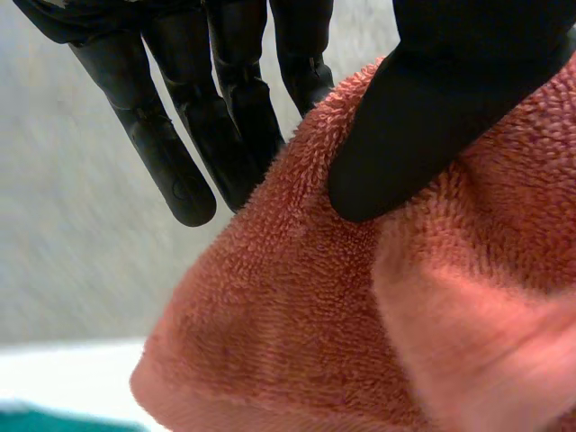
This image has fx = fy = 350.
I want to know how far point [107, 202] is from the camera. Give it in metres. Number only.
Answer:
0.599
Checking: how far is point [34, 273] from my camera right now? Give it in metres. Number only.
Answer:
0.568
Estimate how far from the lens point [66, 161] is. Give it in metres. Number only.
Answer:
0.575
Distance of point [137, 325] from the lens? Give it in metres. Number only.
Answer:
0.626
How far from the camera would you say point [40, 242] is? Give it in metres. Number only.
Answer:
0.568
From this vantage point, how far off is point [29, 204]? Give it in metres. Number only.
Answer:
0.560
